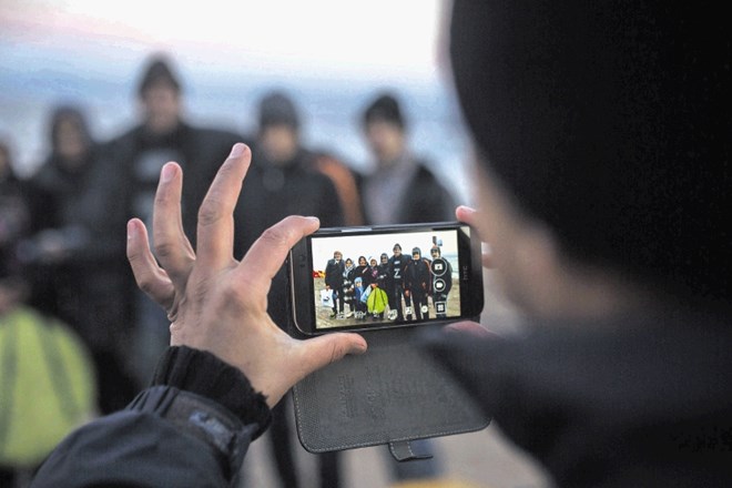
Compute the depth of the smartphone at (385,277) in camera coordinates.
110.8 cm
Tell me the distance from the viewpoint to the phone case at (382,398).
106.4 cm
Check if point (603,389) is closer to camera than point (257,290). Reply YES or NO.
YES
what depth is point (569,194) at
82.7 cm
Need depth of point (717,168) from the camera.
84.0 cm
